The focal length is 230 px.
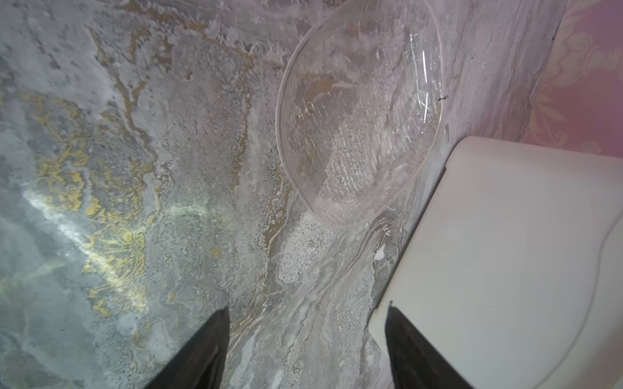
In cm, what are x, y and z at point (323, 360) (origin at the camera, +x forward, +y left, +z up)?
(30.1, -1.5, -20.2)

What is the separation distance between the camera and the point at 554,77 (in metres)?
0.337

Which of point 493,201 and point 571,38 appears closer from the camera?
point 493,201

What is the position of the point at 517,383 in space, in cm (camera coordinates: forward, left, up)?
(18.8, -16.6, -14.2)

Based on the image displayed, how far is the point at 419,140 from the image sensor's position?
0.227 metres

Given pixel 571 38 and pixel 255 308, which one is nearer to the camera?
pixel 255 308

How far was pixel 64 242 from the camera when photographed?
111mm

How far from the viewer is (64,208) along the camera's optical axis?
106 millimetres

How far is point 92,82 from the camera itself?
3.72 inches

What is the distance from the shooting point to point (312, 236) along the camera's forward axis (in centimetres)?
20.1

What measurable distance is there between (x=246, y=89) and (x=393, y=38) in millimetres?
115

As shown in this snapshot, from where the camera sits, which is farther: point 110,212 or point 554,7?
point 554,7

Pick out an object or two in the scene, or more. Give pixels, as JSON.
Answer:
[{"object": "clear glass plate", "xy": [361, 114]}]

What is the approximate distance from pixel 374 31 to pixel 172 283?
21.0 cm

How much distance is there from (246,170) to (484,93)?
277 mm

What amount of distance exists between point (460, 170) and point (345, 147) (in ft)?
0.505

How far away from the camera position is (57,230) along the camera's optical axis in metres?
0.107

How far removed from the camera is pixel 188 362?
0.066 metres
